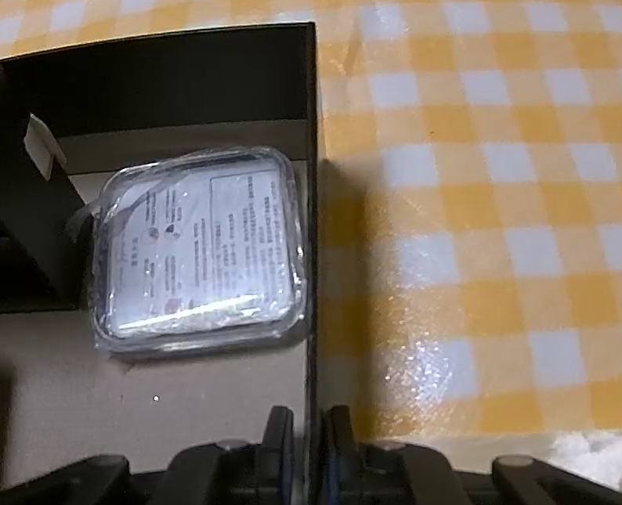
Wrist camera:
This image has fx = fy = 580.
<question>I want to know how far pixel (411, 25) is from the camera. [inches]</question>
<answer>10.1 inches</answer>
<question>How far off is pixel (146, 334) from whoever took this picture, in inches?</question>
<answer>7.6 inches</answer>
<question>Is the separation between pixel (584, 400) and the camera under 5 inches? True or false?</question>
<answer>false</answer>
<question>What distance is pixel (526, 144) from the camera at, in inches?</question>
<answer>9.0 inches</answer>
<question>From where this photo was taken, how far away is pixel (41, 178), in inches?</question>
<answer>7.1 inches</answer>
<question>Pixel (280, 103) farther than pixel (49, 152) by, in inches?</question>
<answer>1.2 inches</answer>
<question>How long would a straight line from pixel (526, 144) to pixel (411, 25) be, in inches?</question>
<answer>3.1 inches</answer>
